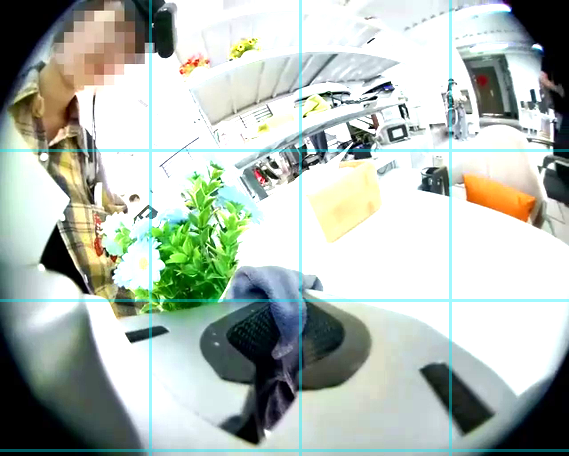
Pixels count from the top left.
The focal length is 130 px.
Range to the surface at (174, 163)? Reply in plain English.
Maybe 5182 mm.
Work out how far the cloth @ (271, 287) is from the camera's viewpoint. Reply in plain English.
Depth: 86 mm.
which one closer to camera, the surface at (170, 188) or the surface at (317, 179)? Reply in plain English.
The surface at (317, 179), it seems.
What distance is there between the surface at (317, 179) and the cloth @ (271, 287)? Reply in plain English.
It comes to 198 mm.
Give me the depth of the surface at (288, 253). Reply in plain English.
I'd estimate 227 mm.
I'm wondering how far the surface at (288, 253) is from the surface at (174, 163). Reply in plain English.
Straight line: 8175 mm.
